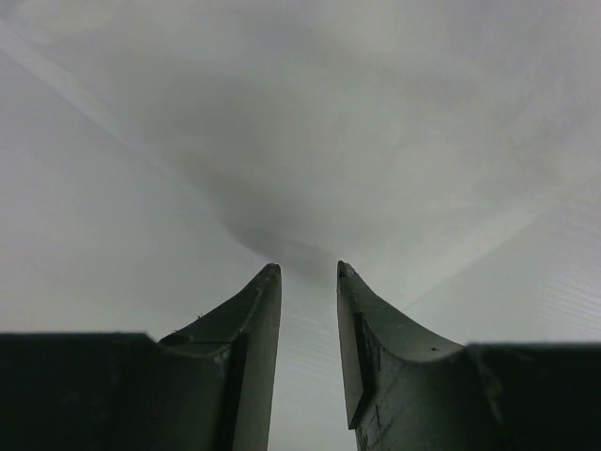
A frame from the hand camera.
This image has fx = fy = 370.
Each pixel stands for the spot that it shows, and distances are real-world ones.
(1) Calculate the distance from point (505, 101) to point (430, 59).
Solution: about 0.034 m
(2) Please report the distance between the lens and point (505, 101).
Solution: about 0.143 m
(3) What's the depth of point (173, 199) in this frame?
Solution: about 0.179 m
